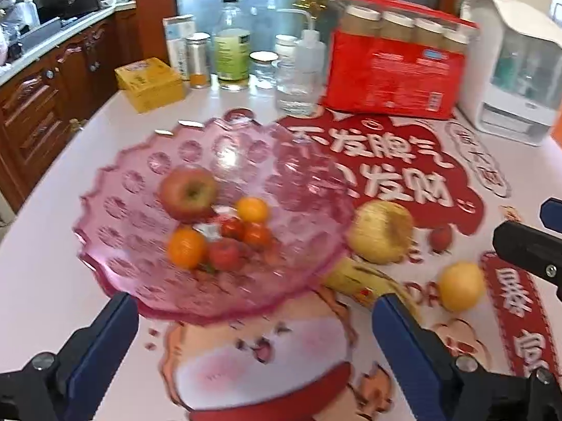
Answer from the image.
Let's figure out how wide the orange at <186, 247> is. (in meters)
Something like 0.04m.

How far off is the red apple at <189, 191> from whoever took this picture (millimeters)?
Around 326mm.

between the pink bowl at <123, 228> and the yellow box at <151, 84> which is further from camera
The yellow box sits farther back.

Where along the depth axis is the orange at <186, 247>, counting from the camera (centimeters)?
Maybe 30cm.

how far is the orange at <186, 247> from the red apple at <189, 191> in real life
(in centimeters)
Best guess: 6cm.

